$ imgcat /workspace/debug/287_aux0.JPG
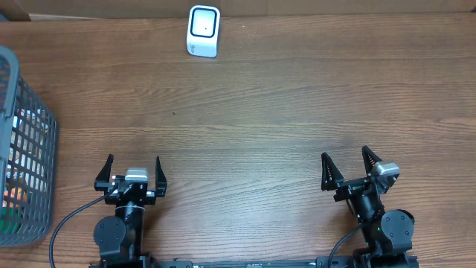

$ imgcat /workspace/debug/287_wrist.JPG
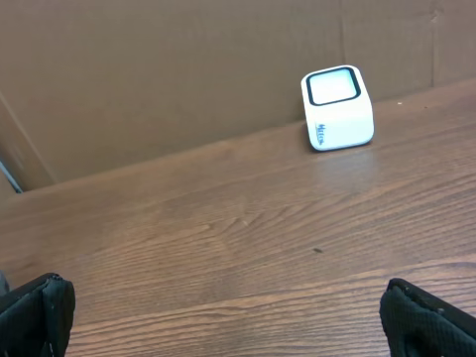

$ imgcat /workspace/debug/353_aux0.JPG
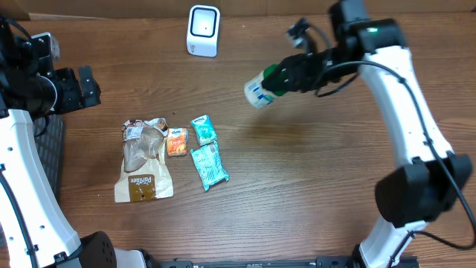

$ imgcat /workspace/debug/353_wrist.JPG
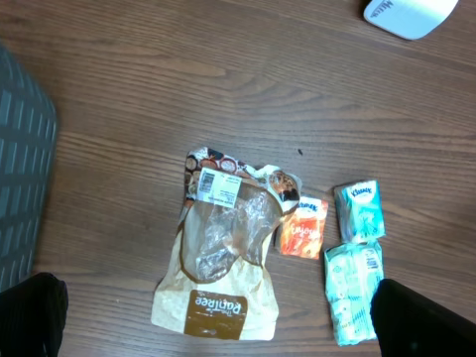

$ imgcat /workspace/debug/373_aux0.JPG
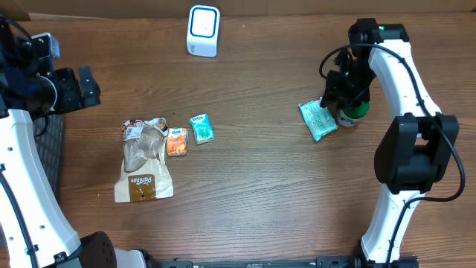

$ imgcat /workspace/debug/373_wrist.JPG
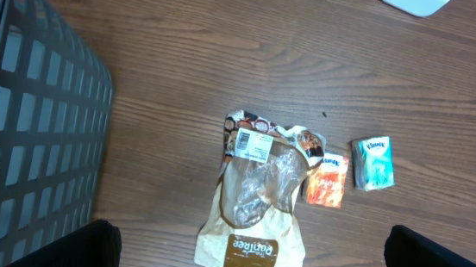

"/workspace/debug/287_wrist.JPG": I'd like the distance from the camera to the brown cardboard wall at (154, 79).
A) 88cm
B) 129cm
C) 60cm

C

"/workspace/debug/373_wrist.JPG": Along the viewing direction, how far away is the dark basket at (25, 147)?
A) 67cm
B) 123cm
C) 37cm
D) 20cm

D

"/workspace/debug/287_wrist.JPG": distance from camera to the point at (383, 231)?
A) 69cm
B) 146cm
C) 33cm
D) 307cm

C

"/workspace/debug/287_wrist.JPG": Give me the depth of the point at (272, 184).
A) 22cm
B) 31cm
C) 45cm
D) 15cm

C

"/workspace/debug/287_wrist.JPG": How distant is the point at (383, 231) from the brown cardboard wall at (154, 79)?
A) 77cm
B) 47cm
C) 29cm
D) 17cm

B

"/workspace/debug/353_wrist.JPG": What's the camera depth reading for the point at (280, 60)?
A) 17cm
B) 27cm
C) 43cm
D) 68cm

C

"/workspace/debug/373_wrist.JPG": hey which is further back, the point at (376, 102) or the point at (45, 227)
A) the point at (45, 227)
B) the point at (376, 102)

B

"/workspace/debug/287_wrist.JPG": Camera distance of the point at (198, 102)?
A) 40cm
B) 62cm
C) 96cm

B

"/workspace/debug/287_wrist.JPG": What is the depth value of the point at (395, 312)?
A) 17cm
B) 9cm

B

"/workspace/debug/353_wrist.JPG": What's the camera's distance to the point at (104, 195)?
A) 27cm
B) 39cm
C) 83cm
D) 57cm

B

